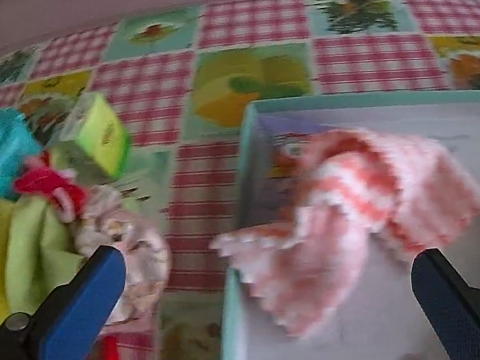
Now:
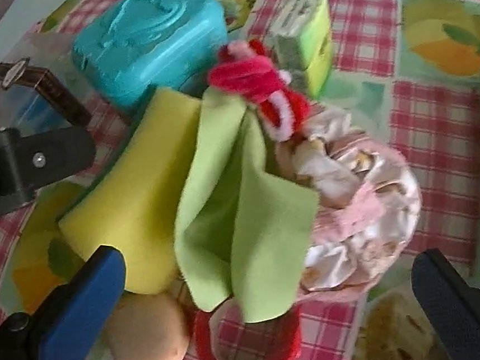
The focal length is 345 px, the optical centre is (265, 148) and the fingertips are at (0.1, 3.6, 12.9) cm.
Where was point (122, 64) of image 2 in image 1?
out of view
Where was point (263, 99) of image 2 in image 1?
[50, 195]
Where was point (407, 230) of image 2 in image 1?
[160, 274]
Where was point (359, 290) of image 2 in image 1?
[142, 321]
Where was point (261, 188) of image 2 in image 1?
[47, 260]
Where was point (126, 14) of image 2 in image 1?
out of view
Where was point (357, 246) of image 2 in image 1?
[125, 290]
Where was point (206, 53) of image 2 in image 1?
[19, 165]
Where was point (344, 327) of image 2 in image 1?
[148, 351]
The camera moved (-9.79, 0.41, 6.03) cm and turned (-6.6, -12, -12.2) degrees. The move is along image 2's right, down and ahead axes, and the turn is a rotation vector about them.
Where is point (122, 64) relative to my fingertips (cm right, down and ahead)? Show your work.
Match in image 1: out of view, so can't triangulate
Depth by eye ≈ 15.6 cm
Right of the camera ≈ -7.0 cm
Down from the camera ≈ -4.1 cm
Offset = (right, down, depth) - fingertips = (-7.0, -4.1, 15.6) - (0.1, 3.6, 12.9) = (-7.1, -7.7, 2.7) cm
If I closed now, would that point be between the fingertips? no
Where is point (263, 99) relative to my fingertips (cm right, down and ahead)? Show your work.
Match in image 1: (50, 195)
Lens distortion: too large to triangulate
Depth by eye ≈ 16.1 cm
Right of the camera = (x - centre x) * depth / focal length = (263 - 265) * 16.1 / 345 = -0.1 cm
Down from the camera = (y - centre y) * depth / focal length = (99 - 148) * 16.1 / 345 = -2.3 cm
Offset = (right, down, depth) - fingertips = (-0.1, -2.3, 16.1) - (0.1, 3.6, 12.9) = (-0.2, -5.9, 3.2) cm
If I closed now, would that point be between the fingertips? no
